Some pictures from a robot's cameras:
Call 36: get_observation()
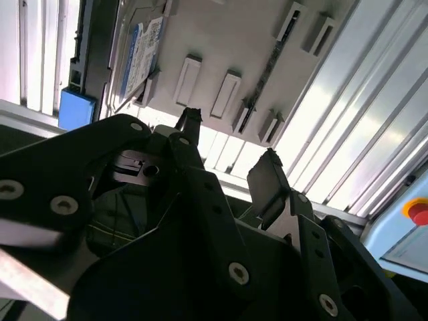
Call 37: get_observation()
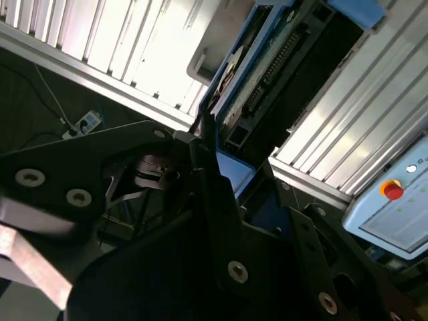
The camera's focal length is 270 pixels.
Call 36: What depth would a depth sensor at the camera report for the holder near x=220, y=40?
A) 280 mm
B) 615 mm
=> A
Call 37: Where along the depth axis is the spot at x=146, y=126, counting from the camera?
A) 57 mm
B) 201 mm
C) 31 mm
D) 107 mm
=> D
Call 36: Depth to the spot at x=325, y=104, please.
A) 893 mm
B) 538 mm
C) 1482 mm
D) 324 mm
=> D
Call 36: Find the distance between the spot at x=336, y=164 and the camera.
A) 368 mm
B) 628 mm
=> A
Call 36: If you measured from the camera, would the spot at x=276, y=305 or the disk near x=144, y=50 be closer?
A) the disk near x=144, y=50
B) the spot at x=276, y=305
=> B
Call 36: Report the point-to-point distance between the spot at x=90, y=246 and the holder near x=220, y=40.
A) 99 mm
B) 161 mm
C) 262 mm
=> C
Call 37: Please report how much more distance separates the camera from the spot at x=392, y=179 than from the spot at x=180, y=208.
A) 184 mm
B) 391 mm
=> B
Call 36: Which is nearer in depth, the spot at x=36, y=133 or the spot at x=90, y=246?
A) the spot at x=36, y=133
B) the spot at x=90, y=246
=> B
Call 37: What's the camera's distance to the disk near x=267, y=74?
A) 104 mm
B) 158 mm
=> A
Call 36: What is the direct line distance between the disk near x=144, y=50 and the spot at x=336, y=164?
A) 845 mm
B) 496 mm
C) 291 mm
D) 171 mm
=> C
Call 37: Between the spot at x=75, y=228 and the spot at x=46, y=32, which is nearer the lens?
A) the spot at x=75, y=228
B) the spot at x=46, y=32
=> A
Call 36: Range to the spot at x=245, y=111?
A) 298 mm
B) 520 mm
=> A
